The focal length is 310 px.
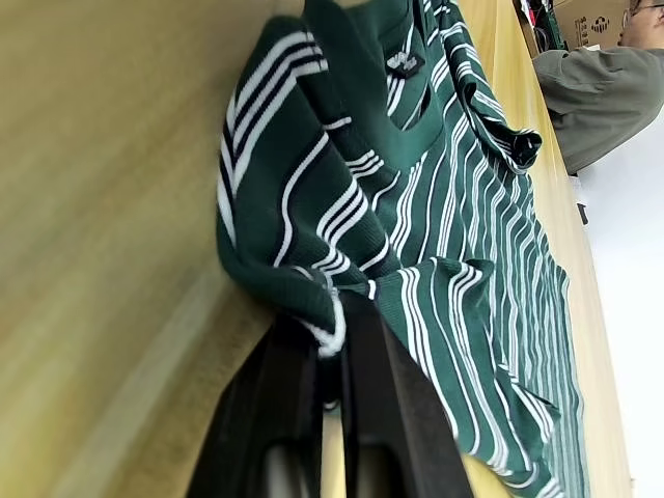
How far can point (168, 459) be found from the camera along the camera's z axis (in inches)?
2.56

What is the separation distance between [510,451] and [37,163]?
0.226 metres

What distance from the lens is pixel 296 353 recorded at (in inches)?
2.69

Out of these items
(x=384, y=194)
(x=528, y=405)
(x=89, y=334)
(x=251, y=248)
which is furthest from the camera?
(x=528, y=405)

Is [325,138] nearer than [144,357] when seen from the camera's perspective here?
No

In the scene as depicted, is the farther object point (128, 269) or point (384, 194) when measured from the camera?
point (384, 194)

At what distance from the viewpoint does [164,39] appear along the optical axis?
0.084 metres

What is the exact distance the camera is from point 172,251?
0.075 m

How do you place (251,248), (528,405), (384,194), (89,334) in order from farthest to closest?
(528,405) > (384,194) > (251,248) > (89,334)

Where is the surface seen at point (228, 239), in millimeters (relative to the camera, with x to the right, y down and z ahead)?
(-27, -7, 81)

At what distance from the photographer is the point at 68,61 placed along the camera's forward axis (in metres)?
0.067

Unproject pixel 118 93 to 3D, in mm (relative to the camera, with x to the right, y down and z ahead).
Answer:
(-50, -41, 73)

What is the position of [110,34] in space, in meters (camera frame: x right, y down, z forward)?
(-0.053, -0.056, 0.074)

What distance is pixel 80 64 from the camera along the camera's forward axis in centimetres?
6.8

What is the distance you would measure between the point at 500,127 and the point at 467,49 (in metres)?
0.069

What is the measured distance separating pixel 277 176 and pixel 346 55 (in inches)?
2.24

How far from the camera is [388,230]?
136 millimetres

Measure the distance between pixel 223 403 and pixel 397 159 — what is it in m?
0.125

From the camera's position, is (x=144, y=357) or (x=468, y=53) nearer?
(x=144, y=357)

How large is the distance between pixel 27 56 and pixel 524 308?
1.034 feet

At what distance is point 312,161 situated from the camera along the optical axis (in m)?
0.098

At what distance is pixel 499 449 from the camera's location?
16.5 centimetres
